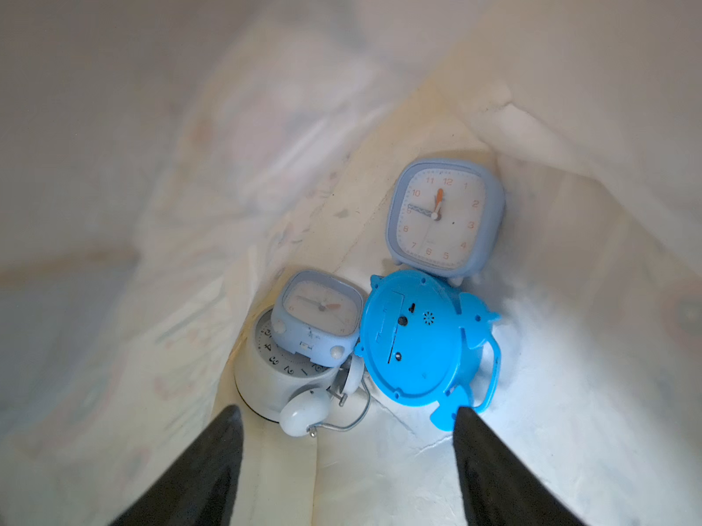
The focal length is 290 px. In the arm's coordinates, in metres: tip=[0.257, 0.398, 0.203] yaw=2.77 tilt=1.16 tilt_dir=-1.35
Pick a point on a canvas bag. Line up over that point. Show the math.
Canvas bag: pixel (577, 401)
Spot straight below the gripper: (560, 410)
Error right in the picture ≈ 0.011 m
Error up in the picture ≈ 0.005 m
Picture right, in the arm's axes = (cos(yaw), sin(yaw)) = (cos(2.77), sin(2.77)) = (-0.932, 0.363)
Picture up, in the arm's axes = (-sin(yaw), cos(yaw)) = (-0.363, -0.932)
Move = error right × picture right + error up × picture up = 0.011 × (-0.932, 0.363) + 0.005 × (-0.363, -0.932) = (-0.012, -0.001) m
Goal = tip + move = (0.257, 0.398) + (-0.012, -0.001) = (0.245, 0.397) m
Distance to move = √((-0.012)² + (-0.001)²) = 0.012 m
Lined up already (within 0.02 m)? 0.012 < 0.02, so yes
